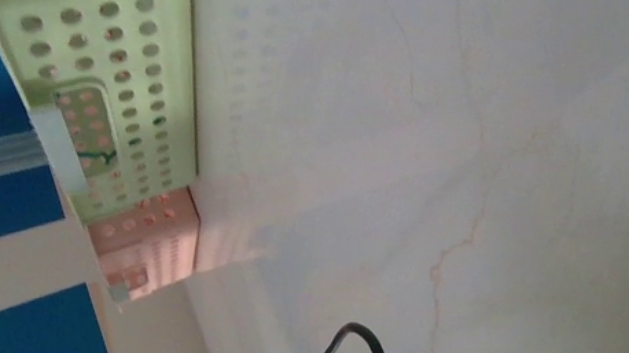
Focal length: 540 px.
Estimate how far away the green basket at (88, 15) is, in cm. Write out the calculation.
Actual size ~ 7.8 cm
Edge pixels: (24, 94), (192, 42)
Size in the image = sqrt((192 - 24)**2 + (94 - 42)**2) = 176 px
Depth = focal length * actual size / size in the image = 540 * 7.8 / 176 = 23.9 cm
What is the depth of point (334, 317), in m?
0.207
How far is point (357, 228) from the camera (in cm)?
16.1
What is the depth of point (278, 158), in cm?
21.1
